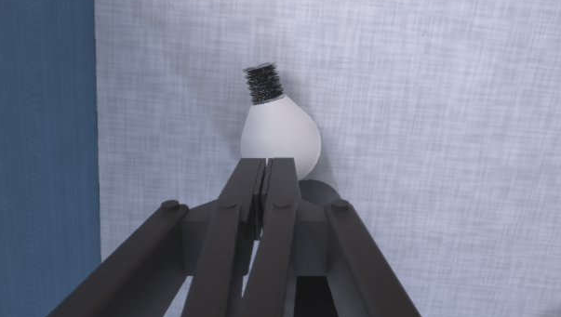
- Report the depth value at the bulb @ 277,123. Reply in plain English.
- Somewhere near 25.6 centimetres.
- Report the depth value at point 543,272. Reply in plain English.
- Somewhere near 34.5 centimetres.
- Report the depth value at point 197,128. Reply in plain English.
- Somewhere near 31.1 centimetres.
